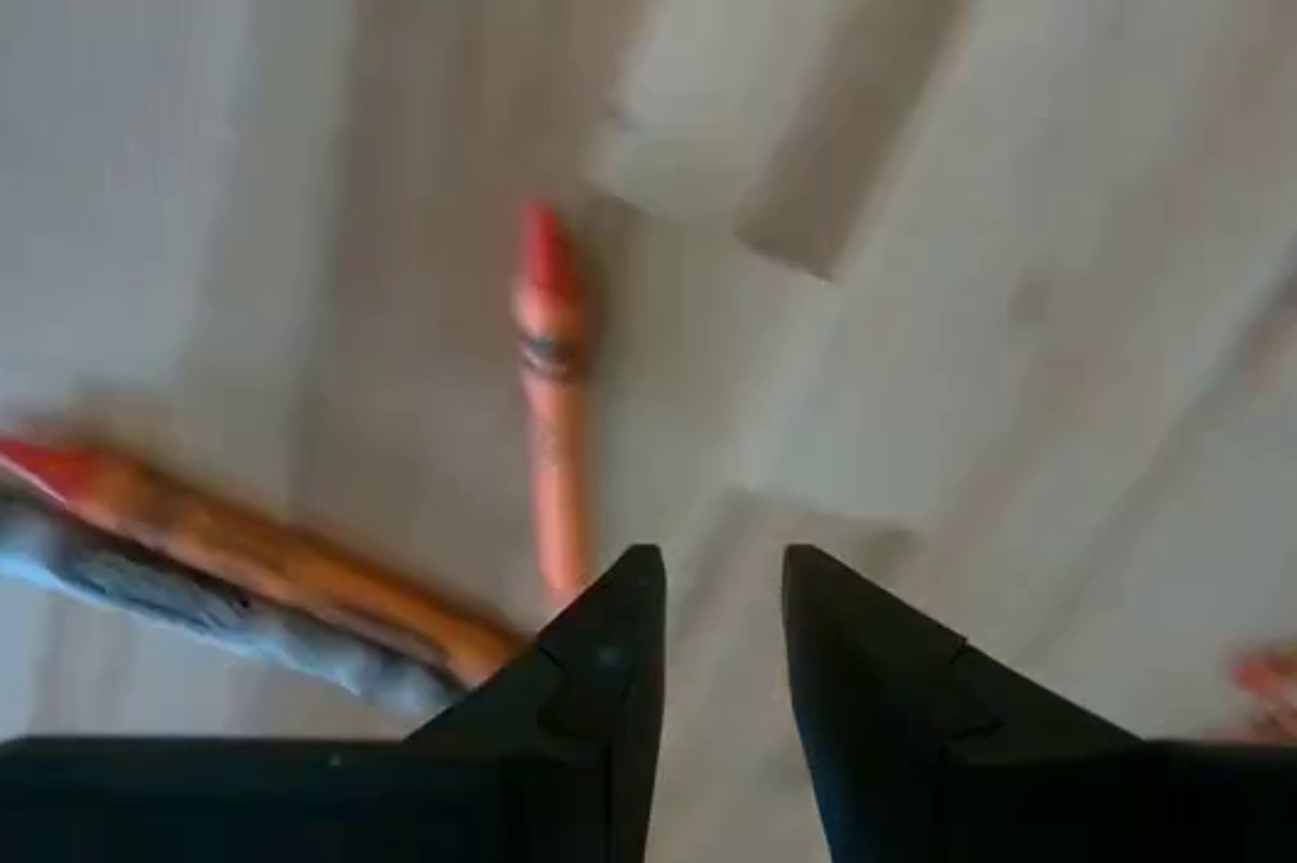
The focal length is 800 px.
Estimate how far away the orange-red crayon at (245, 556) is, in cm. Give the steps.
Real span: about 1.1 cm
Edge pixels: (233, 585), (262, 517)
Apparent span = sqrt((262 - 233)^2 + (585 - 517)^2) = 74 px
Depth = focal length * real span / apparent span = 800 * 1.1 / 74 = 11.9 cm
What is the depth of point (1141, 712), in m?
0.215
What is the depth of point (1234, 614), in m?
0.204
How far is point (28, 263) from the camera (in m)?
0.099
